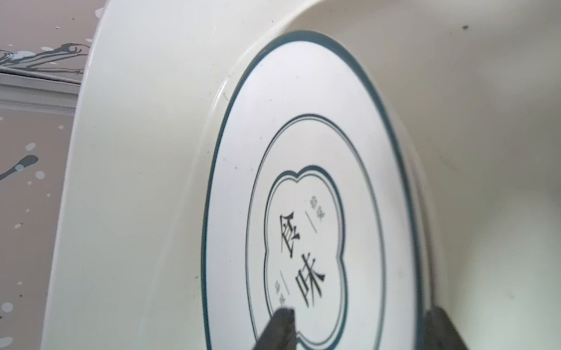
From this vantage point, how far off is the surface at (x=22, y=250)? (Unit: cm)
Close to 62.3 centimeters.
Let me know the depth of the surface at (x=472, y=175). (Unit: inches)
It's about 4.9 inches away.
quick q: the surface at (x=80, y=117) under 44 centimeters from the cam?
yes
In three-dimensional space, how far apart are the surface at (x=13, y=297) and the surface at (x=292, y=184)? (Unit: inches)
About 22.2 inches, straight-line.
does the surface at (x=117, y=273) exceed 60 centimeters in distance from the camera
no
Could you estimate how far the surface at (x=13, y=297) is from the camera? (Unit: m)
About 0.619 meters.
